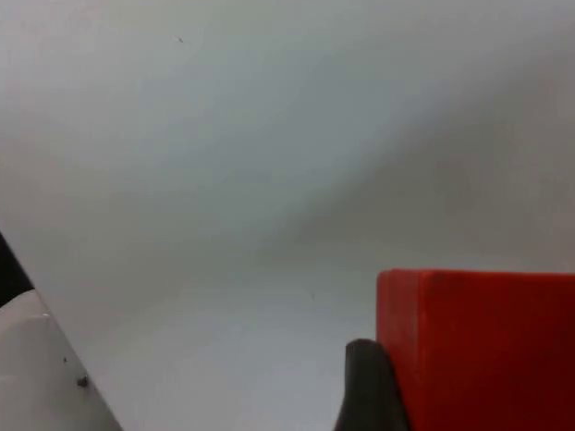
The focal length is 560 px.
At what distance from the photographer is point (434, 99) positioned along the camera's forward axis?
9.76 inches

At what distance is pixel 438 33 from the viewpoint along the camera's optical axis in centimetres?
25.0

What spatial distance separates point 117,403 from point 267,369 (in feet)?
0.222

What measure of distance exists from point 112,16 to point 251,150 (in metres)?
0.089

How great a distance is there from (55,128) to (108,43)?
45 mm

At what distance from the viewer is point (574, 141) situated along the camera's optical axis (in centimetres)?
24.3

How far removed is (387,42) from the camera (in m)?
0.251

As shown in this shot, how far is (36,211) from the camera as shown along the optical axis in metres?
0.256

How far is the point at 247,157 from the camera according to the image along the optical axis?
25.2cm

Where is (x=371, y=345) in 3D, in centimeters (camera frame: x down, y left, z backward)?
(2.6, -1.7, -11.1)

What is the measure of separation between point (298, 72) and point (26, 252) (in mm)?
146

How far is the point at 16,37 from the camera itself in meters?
0.263

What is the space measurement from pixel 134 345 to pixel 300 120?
0.124 meters

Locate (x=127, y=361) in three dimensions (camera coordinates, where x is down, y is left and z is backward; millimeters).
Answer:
(64, 71, -248)

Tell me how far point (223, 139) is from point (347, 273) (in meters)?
0.081

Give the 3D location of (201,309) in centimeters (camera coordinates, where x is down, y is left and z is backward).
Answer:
(4.2, 3.8, -24.8)

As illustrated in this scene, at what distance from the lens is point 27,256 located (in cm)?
25.5

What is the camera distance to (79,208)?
25.5 cm
